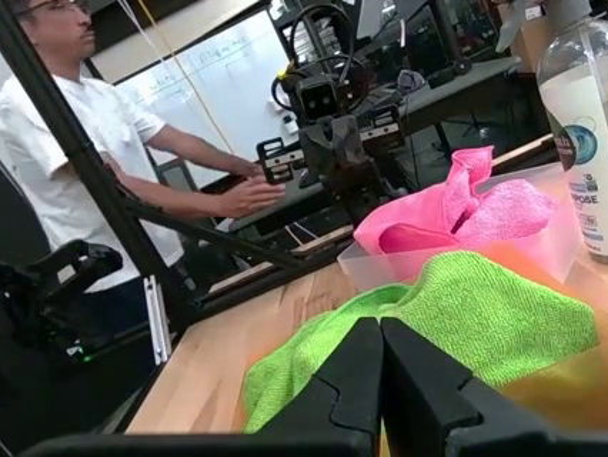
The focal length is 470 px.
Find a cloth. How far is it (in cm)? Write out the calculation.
Position in the image: (450, 219)
Edges: (360, 224), (529, 185)
Size in the image = sqrt((529 - 360)**2 + (224 - 185)**2) = 173 px
True size ~ 20.9 cm
Distance = focal length * true size / size in the image = 470 * 20.9 / 173 = 56.8 cm
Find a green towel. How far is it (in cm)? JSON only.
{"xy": [504, 323], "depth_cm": 25.9}
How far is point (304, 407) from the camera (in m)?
0.065
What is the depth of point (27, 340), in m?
0.791
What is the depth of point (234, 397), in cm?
51.7
